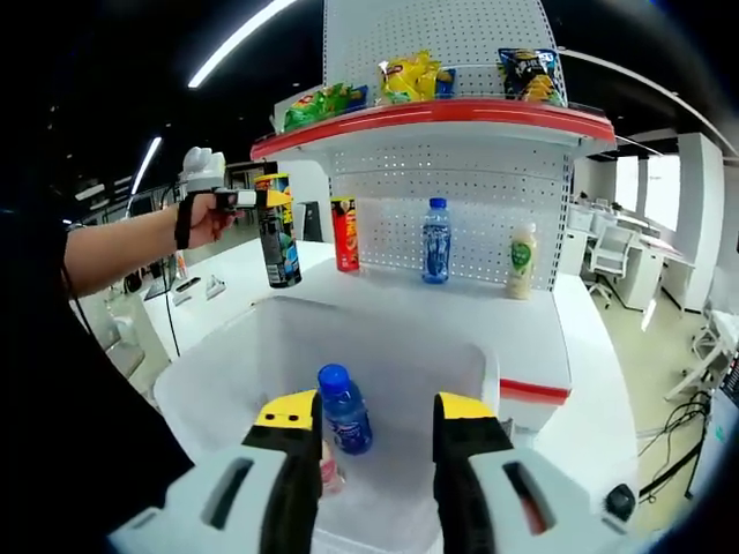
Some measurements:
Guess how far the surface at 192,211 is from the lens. 26.9 centimetres.
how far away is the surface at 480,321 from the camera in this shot 44.1 centimetres.
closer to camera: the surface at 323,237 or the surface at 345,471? The surface at 345,471.
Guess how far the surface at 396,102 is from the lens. 35.5 centimetres.
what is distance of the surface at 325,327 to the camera 39.5 centimetres.
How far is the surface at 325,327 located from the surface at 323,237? 305.6 centimetres.
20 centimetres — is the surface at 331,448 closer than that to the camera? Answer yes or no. No.
